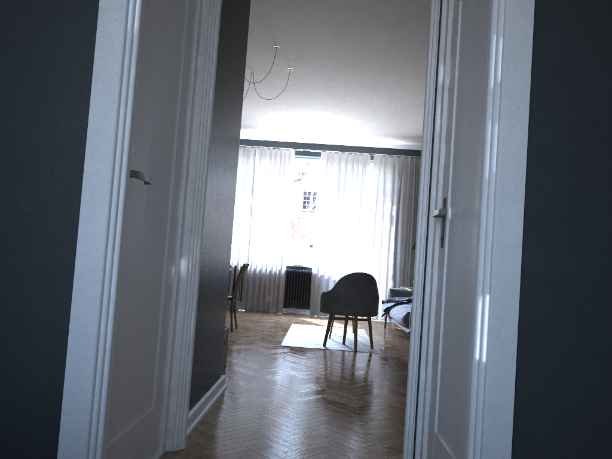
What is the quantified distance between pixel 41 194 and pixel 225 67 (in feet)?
5.73

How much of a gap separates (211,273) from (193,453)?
3.27 ft

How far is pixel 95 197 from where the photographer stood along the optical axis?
1.42 metres

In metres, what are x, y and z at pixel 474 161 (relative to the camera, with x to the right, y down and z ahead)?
(0.58, -0.26, 1.82)

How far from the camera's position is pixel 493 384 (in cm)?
136

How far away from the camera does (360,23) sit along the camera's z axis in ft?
15.3

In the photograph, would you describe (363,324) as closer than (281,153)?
Yes

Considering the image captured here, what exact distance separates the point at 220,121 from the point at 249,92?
4061 mm

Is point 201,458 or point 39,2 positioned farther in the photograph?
point 201,458

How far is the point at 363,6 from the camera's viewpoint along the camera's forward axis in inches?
171

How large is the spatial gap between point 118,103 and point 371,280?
168 inches

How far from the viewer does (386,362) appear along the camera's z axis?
491 cm

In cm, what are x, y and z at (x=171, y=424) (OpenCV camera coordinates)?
(-59, 81, 232)

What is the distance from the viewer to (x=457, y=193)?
2.04 meters

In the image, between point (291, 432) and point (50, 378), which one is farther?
point (291, 432)

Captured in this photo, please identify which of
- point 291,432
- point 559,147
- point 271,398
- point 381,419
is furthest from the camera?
point 271,398

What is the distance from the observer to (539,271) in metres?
1.40

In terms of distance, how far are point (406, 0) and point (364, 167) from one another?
4.75 metres

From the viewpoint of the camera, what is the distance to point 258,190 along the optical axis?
896cm

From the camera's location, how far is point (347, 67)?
5710 millimetres

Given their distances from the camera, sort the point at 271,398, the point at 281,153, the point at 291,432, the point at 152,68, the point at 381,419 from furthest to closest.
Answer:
the point at 281,153
the point at 271,398
the point at 381,419
the point at 291,432
the point at 152,68

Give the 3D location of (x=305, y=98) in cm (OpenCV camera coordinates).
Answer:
(-1, -181, 689)

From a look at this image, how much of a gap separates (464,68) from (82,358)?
5.57 feet
